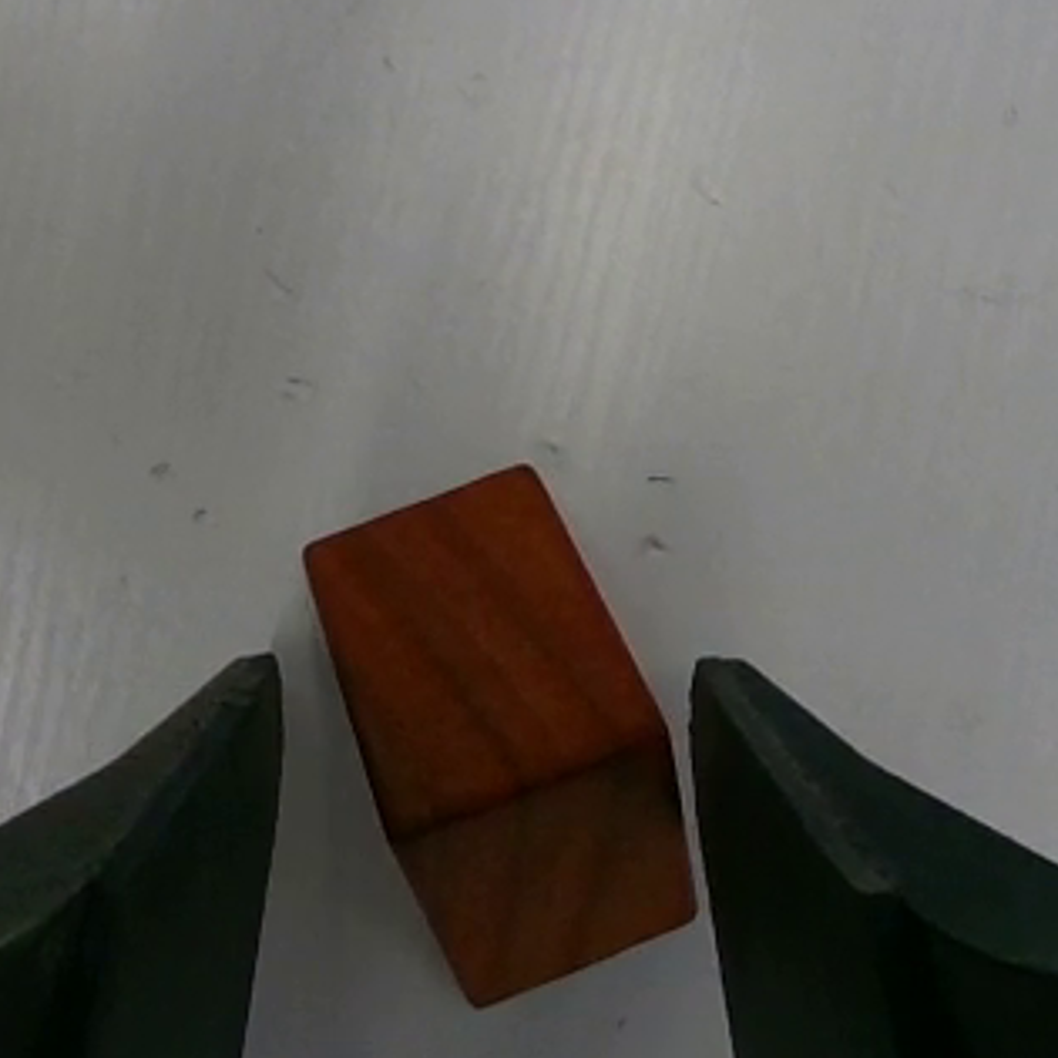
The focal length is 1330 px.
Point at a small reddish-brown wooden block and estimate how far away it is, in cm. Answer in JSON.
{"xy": [498, 703], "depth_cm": 13.7}
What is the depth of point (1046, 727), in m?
0.176
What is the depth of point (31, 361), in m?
0.164
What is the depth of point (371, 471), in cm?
16.8
